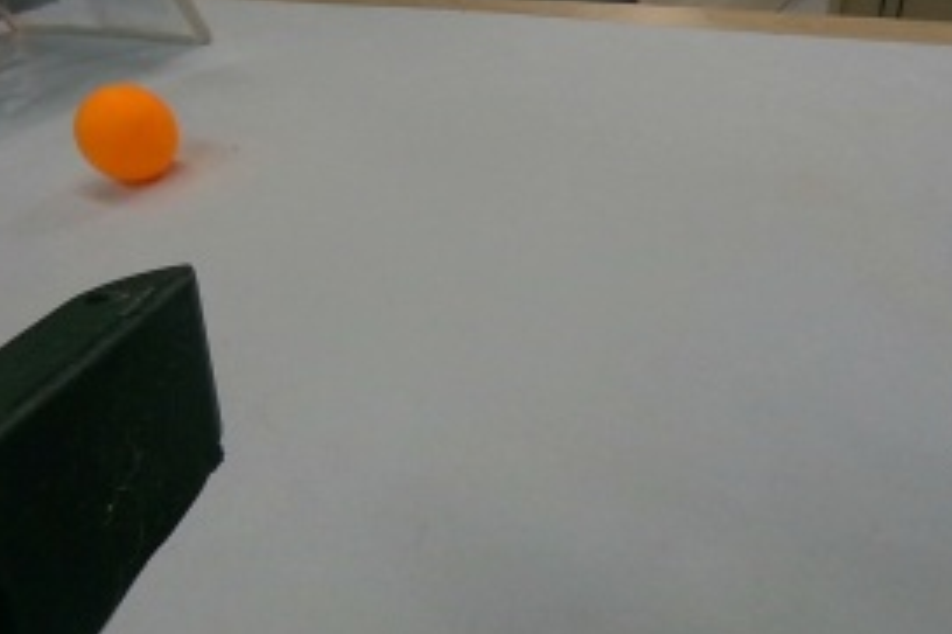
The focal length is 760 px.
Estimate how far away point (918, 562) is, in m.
0.148
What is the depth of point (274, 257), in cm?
26.8
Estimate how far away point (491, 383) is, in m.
0.204
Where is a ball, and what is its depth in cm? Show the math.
Location: (124, 134)
Edge pixels: (127, 85), (127, 183)
Apparent size = 183 - 85 = 98 px
Actual size ≈ 4.1 cm
Depth = focal length * actual size / apparent size = 760 * 4.1 / 98 = 31.8 cm
